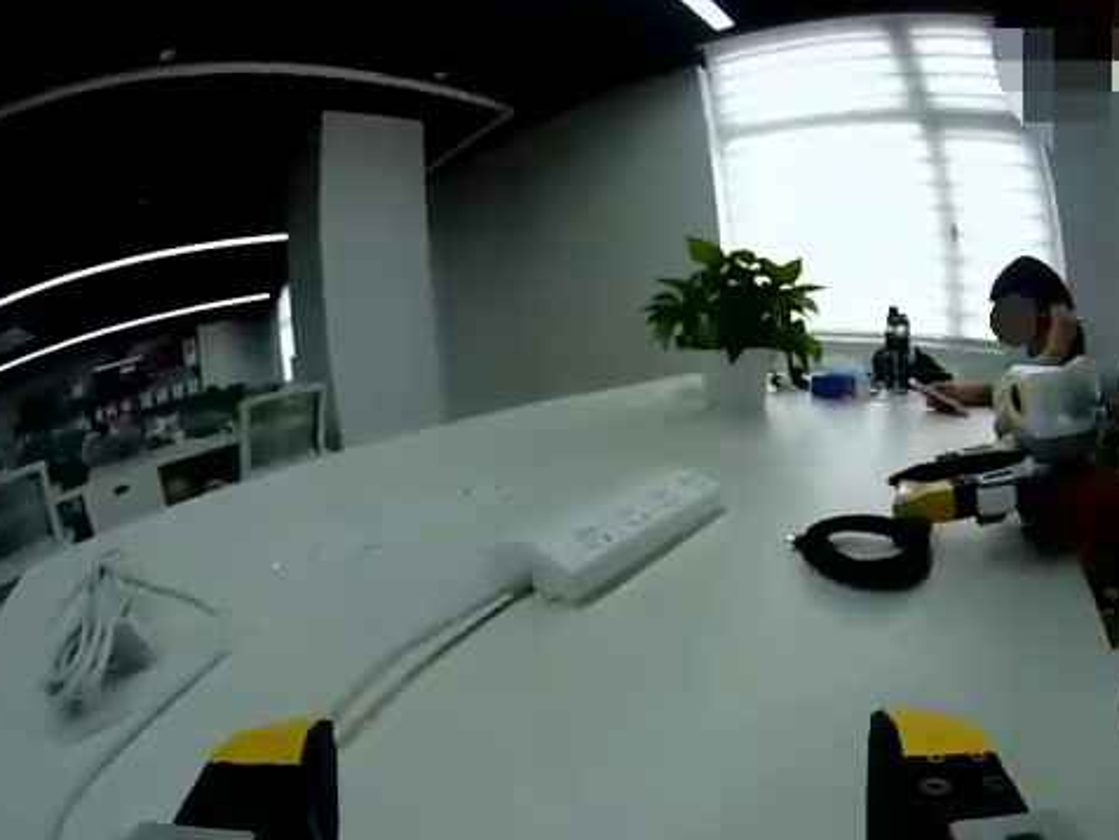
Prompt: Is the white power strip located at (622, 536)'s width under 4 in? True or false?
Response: True

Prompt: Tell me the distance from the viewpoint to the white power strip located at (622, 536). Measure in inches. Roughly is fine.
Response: 13

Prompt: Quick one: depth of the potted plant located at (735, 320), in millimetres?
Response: 872

